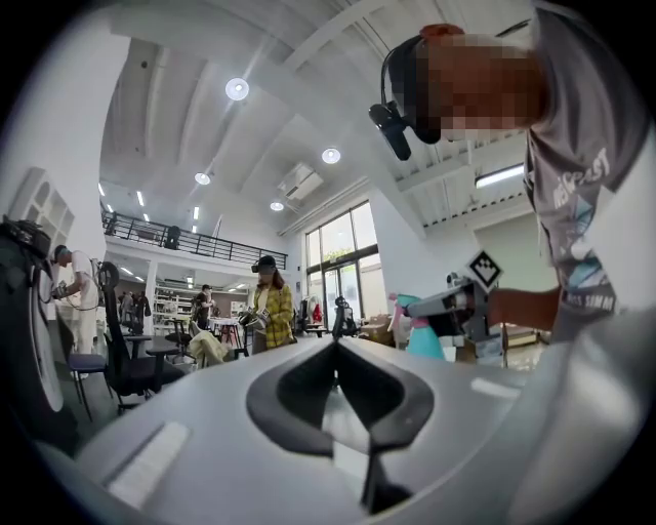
### Between the surface at column 339, row 221 and the surface at column 384, row 186, which is nearer the lens?
A. the surface at column 339, row 221
B. the surface at column 384, row 186
B.

### Between the surface at column 395, row 241 and the surface at column 222, row 256, which is nearer the lens?
A. the surface at column 222, row 256
B. the surface at column 395, row 241
B.

### Give me the depth of the surface at column 243, row 134.
A. 1.92 m
B. 0.98 m
C. 3.77 m
D. 7.38 m
C.

### Tell me the distance between the camera and the surface at column 347, row 165.
A. 2.60 m
B. 5.04 m
B.

### What distance is the surface at column 237, row 146 from the camera at?
A. 4.10 m
B. 2.76 m
A.

